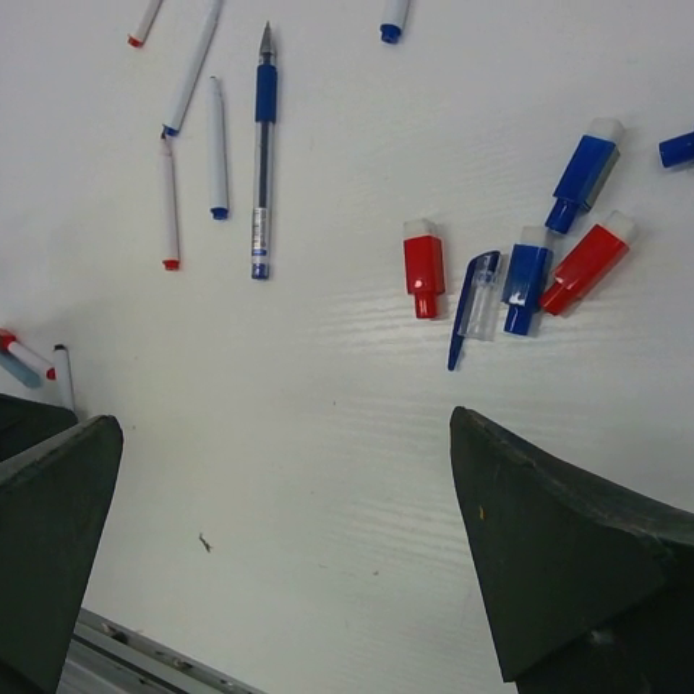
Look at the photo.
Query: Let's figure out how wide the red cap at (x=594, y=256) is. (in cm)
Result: About 1.3 cm.
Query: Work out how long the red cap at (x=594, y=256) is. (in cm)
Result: About 3.9 cm.
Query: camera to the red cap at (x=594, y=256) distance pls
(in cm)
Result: About 19.6 cm.
